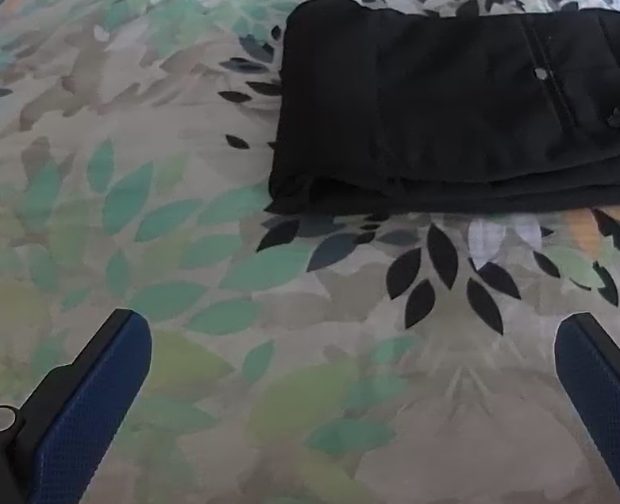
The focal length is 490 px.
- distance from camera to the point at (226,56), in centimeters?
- Roughly 42.8 centimeters from the viewpoint.
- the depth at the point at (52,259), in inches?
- 12.2 inches or so.
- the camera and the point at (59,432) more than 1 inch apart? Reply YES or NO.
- YES
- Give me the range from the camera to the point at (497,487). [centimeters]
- It's about 22.7 centimeters away.
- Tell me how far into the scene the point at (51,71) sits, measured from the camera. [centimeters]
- Its depth is about 42.3 centimeters.
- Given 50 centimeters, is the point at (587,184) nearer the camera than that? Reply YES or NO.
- YES
